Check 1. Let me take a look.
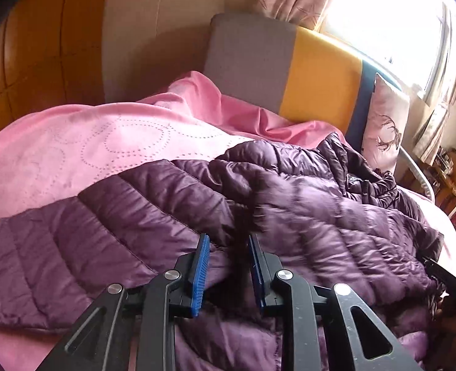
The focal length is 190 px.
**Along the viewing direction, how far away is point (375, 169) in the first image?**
73.5 cm

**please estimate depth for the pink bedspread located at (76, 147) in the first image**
23.7 cm

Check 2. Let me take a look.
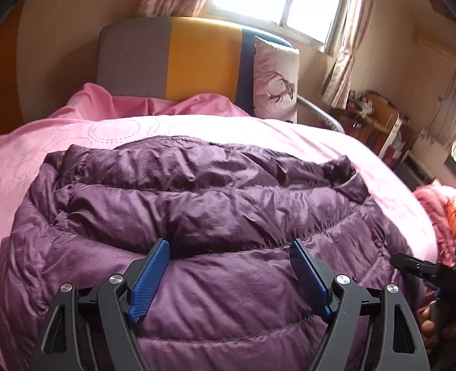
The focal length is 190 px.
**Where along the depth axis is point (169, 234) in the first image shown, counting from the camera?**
14.0 cm

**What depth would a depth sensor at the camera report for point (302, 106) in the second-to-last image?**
76.0 cm

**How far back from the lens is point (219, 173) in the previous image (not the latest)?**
19.3 cm

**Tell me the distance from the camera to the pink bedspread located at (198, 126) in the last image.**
37.7 cm

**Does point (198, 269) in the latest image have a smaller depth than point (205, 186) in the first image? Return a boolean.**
true

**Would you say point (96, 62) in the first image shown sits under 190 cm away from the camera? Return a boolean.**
true

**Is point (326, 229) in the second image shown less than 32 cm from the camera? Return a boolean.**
true

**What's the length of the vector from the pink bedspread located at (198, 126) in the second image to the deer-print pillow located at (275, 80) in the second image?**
71.5 cm

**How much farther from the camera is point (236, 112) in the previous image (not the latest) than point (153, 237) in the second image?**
64.1 cm

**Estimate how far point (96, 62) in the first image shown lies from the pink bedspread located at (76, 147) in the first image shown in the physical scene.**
118.7 cm

